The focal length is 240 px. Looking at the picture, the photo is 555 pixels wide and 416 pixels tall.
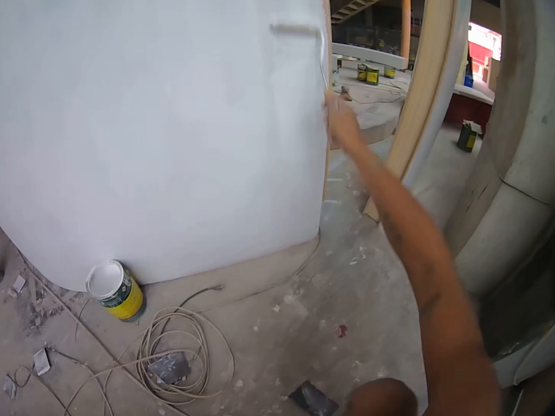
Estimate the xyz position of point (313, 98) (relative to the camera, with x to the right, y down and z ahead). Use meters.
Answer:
(0.099, -0.279, 0.558)

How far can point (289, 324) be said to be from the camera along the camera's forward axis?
2.377 ft

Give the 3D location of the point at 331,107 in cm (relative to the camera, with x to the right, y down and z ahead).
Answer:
(11.4, -20.3, 44.6)

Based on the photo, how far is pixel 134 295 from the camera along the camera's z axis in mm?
672

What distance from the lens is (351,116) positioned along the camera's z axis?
0.44 m

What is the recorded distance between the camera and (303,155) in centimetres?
68.6

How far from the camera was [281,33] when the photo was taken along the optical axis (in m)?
0.41

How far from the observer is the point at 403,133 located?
2.301ft

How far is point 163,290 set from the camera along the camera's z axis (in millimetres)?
796

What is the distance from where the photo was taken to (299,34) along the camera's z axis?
42.2 centimetres

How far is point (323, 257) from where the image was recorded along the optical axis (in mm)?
902

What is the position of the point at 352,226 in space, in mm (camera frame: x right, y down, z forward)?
(332, 81, 1006)
